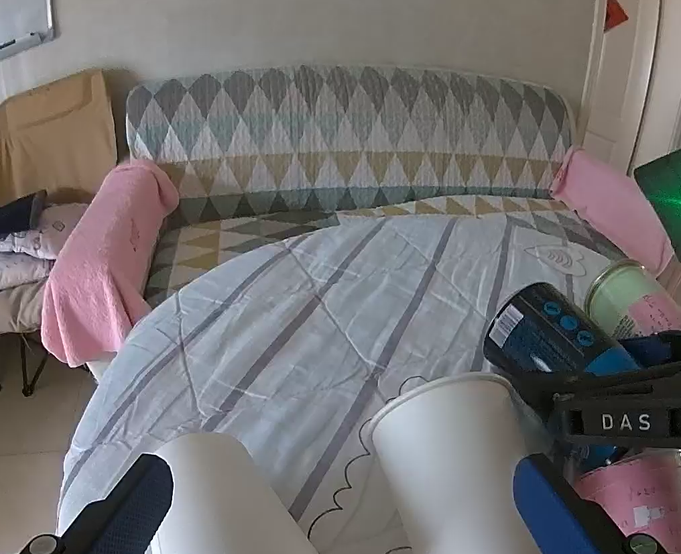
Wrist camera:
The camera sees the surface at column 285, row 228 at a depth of 46 inches.
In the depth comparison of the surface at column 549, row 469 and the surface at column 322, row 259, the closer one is the surface at column 549, row 469.
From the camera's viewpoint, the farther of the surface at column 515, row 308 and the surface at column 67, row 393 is the surface at column 67, row 393.
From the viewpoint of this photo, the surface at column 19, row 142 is 40 inches away.
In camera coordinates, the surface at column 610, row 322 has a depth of 10 inches.
